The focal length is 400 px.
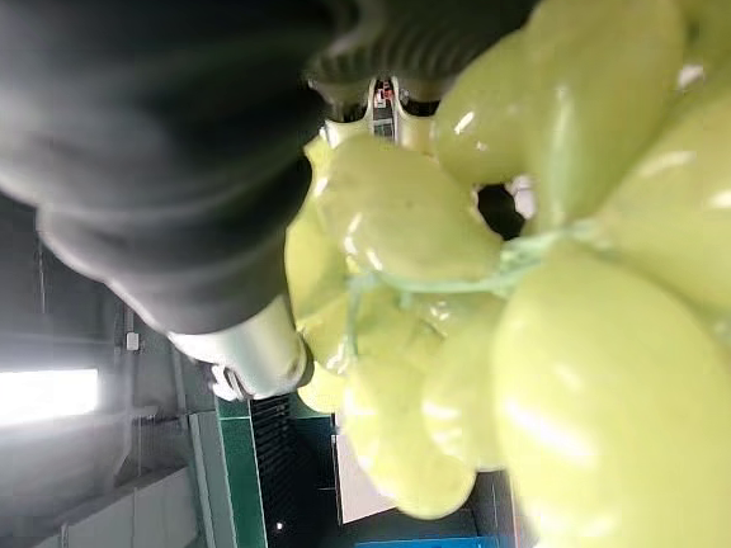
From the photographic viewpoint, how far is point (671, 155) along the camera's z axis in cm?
5.4

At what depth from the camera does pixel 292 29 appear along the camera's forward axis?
50mm

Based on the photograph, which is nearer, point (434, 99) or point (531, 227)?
point (531, 227)

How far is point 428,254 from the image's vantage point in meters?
0.07

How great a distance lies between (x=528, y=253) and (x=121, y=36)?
59mm

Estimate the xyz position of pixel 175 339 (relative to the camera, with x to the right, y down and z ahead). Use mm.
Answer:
(-38, 13, 80)

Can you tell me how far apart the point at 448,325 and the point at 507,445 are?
0.92 inches

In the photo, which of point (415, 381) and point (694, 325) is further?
point (415, 381)

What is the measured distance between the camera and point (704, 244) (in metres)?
0.05

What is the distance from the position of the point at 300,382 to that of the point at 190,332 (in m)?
0.03

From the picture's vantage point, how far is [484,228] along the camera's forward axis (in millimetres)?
73

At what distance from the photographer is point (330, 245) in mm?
94

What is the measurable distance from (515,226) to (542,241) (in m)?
0.01

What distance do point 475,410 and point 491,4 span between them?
65 millimetres

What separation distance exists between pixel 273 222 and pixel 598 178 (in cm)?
4.9

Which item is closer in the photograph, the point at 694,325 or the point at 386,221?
the point at 694,325

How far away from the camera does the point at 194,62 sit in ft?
0.15

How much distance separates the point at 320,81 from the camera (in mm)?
78

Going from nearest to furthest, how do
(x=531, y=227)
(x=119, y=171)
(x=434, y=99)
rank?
(x=119, y=171), (x=531, y=227), (x=434, y=99)

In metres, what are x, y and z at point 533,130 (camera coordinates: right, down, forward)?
(0.025, -0.022, 0.063)

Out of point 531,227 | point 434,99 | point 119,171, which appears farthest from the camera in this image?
point 434,99

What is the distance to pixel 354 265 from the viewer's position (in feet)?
0.29

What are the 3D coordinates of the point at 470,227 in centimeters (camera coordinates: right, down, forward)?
(1.9, -0.8, 7.3)
